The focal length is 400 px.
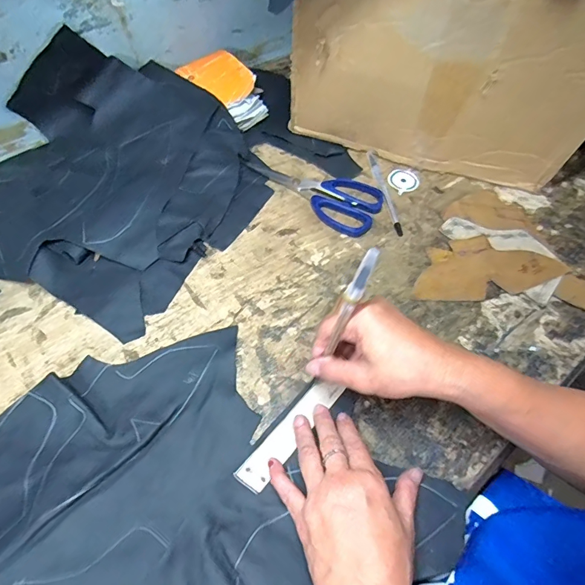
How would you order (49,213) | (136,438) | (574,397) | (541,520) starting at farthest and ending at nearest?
(49,213) → (136,438) → (574,397) → (541,520)

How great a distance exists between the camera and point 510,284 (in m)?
0.443

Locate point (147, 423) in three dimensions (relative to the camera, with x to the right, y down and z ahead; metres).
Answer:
(-0.123, 0.111, 0.342)

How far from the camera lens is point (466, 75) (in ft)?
1.365

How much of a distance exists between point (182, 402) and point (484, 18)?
44.5cm

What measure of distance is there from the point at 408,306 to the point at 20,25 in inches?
20.74

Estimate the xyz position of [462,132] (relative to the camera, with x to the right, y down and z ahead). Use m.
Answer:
(0.201, -0.190, 0.479)

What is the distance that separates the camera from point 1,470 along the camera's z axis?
318mm

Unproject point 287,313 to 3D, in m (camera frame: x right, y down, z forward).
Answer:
(-0.005, 0.021, 0.415)

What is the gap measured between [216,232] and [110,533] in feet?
0.984

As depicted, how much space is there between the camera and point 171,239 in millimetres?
446

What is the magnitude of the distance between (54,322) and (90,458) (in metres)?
0.147

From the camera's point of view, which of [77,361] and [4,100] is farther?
[4,100]

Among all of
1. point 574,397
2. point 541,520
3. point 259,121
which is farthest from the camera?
point 259,121

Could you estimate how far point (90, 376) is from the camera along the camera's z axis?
36.5cm

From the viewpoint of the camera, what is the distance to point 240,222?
0.480 metres

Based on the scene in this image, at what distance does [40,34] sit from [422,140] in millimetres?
467

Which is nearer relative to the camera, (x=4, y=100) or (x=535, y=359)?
(x=535, y=359)

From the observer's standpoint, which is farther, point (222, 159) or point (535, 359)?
point (222, 159)

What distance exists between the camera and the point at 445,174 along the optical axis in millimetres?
535

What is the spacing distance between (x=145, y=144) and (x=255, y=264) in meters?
0.219

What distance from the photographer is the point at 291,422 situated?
0.352 metres

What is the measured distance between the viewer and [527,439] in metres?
0.302
